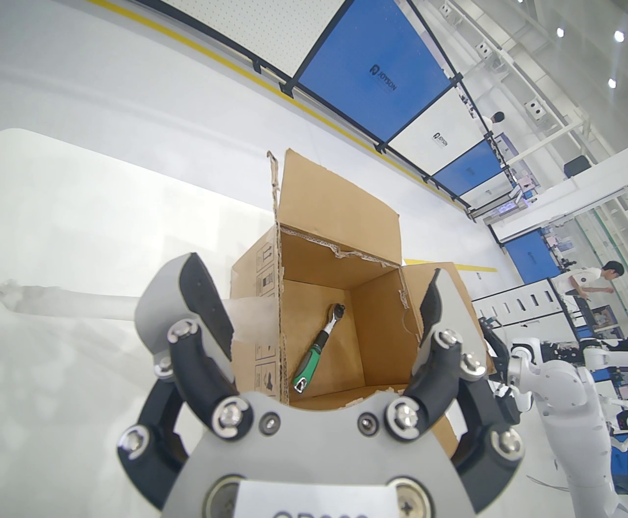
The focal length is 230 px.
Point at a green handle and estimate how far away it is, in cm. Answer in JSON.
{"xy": [307, 360], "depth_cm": 41.5}
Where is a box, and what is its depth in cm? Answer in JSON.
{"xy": [338, 220], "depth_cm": 40.3}
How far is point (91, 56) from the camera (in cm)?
105.0
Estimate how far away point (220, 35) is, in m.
1.657
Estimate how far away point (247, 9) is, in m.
1.545
